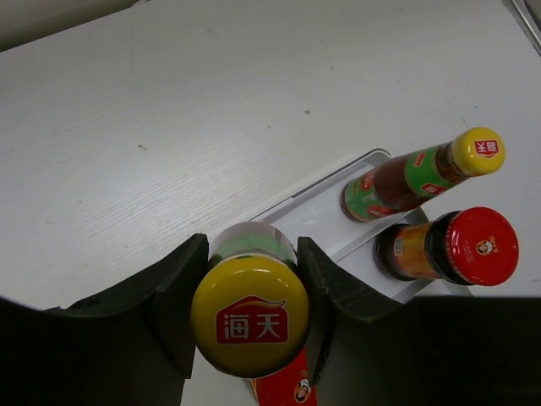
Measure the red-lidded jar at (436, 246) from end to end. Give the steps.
Physical size: about 13.8 cm
Endpoints: (374, 246), (517, 246)
Size in the image = 517 - 374 = 143 px
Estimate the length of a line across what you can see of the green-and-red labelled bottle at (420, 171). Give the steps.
Physical size: about 4.1 cm
Endpoints: (413, 152), (431, 198)
Size in the image = sqrt((431 - 413)^2 + (198 - 152)^2) = 49 px
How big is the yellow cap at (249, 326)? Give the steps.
Physical size: about 3.3 cm
Endpoints: (249, 255), (249, 377)
Size in the image = 377 - 255 = 122 px
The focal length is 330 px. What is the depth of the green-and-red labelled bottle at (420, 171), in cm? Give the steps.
Depth = focal length * physical size / size in the image = 330 * 4.1 / 49 = 27.6 cm
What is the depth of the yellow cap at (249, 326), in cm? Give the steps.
Depth = focal length * physical size / size in the image = 330 * 3.3 / 122 = 8.9 cm
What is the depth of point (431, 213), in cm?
42.7
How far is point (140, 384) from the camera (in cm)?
7.6
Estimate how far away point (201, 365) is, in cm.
34.8
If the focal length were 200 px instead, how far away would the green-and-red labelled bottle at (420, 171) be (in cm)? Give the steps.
Depth = focal length * physical size / size in the image = 200 * 4.1 / 49 = 16.7 cm
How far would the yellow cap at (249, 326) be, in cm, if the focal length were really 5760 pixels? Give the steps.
Depth = focal length * physical size / size in the image = 5760 * 3.3 / 122 = 155.8 cm
